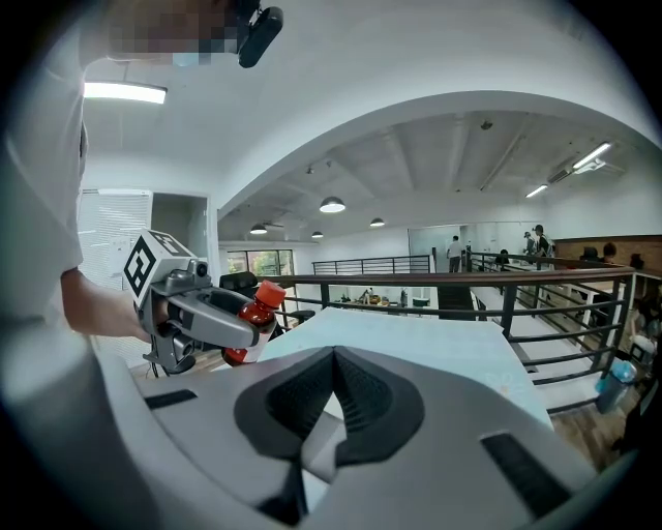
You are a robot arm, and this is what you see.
<question>So how far away from us is the surface at <424, 199> in this picture? Reply in plain English.</question>
<answer>Along the camera's viewing axis, the surface at <424, 199> is 5.38 m out.</answer>
<question>Please give distance of the surface at <341, 215> from the surface at <243, 228>. Reply in plain English.</question>
<answer>Taking depth into account, the surface at <341, 215> and the surface at <243, 228> are 4.16 m apart.</answer>
<question>need distance the surface at <434, 213> to the surface at <272, 171>
Reply in plain English.</question>
<answer>The distance of the surface at <434, 213> from the surface at <272, 171> is about 6.12 m.</answer>
<question>Does the surface at <272, 171> or the surface at <384, 251> sit farther from the camera? Reply in plain English.</question>
<answer>Given the surface at <272, 171> and the surface at <384, 251>, the farther one from the lens is the surface at <384, 251>.</answer>
